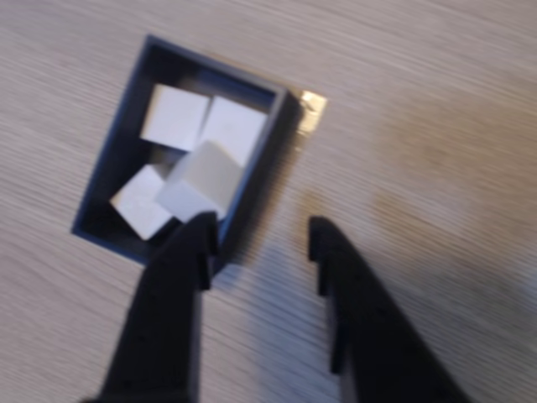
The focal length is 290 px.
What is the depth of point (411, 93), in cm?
16.7
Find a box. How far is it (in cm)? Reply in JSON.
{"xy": [164, 63], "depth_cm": 16.8}
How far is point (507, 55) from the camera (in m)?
0.16
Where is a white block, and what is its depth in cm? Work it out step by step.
Pixel: (176, 112)
Opposite edges: (147, 110), (201, 125)
Span in the image = sqrt((201 - 147)**2 + (125 - 110)**2) = 56 px
True span ~ 3.4 cm
Depth = focal length * true span / span in the image = 290 * 3.4 / 56 = 17.6 cm
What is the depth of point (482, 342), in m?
0.16
